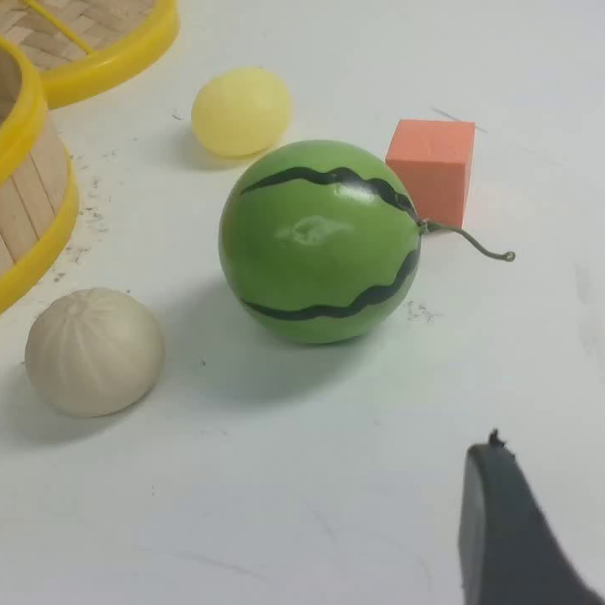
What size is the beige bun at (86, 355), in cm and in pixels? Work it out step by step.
Actual size ≈ 5.0 cm
Edges: (29, 378), (159, 326)
Size in pixels = √((159 − 29)² + (378 − 326)²) = 140 px
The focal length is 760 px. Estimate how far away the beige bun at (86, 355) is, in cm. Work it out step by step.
Distance from the camera = focal length × actual size ÷ size in pixels = 760 × 5.0 ÷ 140 = 27.1 cm
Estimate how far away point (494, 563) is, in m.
0.09
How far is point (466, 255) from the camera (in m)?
0.33
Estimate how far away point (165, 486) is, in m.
0.27
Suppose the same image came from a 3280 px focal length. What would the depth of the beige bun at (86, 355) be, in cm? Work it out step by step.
Distance from the camera = focal length × actual size ÷ size in pixels = 3280 × 5.0 ÷ 140 = 117.1 cm
